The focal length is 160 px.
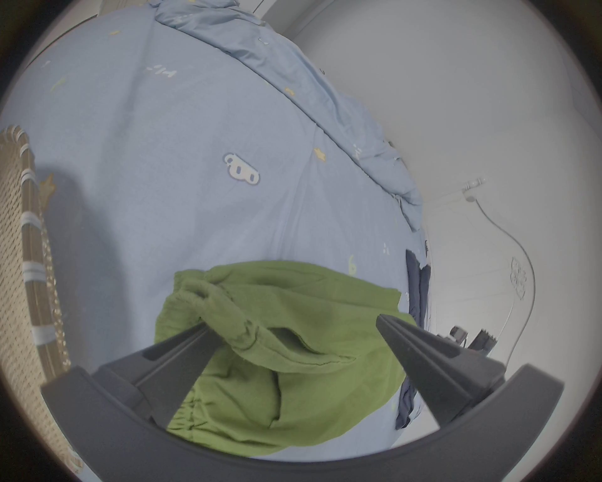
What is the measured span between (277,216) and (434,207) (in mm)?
1283

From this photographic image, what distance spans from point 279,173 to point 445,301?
1.058 metres

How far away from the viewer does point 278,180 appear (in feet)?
0.715

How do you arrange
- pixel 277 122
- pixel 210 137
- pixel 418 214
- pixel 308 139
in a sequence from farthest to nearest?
pixel 418 214
pixel 308 139
pixel 277 122
pixel 210 137

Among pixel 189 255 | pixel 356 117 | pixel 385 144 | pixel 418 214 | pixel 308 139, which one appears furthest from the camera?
pixel 418 214

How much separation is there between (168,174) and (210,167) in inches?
1.82

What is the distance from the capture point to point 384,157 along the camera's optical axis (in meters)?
0.490

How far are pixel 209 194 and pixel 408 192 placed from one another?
769 mm

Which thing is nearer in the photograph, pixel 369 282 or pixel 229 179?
pixel 229 179

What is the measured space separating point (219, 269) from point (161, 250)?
0.178 feet

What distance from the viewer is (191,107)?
0.483 ft

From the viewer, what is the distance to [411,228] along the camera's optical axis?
0.722 meters

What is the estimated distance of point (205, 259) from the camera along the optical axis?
13.6 cm

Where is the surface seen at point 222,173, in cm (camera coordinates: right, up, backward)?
(-8.9, 7.7, -16.4)

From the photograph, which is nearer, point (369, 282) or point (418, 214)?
point (369, 282)

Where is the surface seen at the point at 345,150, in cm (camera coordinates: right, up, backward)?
(12.2, 24.7, -40.0)

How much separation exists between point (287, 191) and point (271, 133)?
0.109 metres

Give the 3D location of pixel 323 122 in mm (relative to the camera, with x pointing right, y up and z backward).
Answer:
(55, 299, -351)

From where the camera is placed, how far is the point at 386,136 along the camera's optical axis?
1147 mm

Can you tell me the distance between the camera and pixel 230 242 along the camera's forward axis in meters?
0.156

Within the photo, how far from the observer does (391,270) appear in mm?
418

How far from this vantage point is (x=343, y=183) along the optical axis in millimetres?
342
